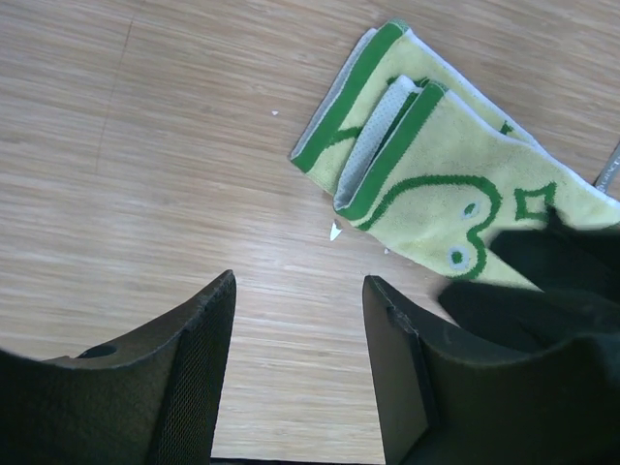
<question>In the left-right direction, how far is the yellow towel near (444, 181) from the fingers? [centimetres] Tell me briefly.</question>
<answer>Around 10.3 centimeters right.</answer>
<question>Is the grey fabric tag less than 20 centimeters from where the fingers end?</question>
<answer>No</answer>
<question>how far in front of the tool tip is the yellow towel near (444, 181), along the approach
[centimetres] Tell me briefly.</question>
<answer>12.8 centimeters along the approach axis.</answer>
